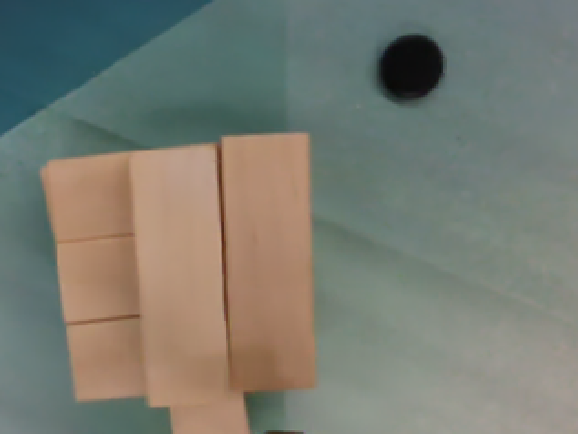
The camera sees pixel column 358, row 117 at a depth of 29.9 cm.
Pixel column 185, row 265 and pixel column 575, row 330 sit about 16.0 cm from each other.
The vector from pixel column 239, row 31 to pixel column 358, row 117 has a length of 5.2 cm.
From where the picture was taken, pixel column 564, row 268 is about 31.6 cm away.
Straight-line distance, pixel column 564, row 268 to pixel column 179, row 26: 16.5 cm.
The distance between the lens and pixel column 185, row 265 is 23.6 cm.
